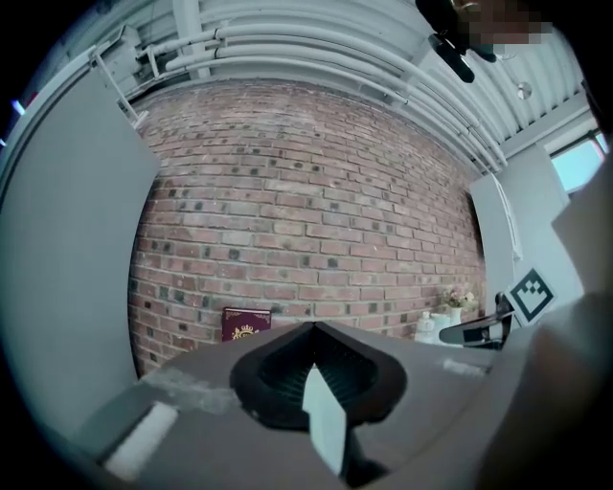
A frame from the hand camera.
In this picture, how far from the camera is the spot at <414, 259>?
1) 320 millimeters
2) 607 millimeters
2
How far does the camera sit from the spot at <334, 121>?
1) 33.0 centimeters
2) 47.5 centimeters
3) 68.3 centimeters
3
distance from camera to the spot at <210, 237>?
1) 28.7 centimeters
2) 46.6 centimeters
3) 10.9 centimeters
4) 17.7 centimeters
2
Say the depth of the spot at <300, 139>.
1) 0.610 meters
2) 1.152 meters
1
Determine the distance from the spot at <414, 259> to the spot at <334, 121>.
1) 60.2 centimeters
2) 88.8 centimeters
2
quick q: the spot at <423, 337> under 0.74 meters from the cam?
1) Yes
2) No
1
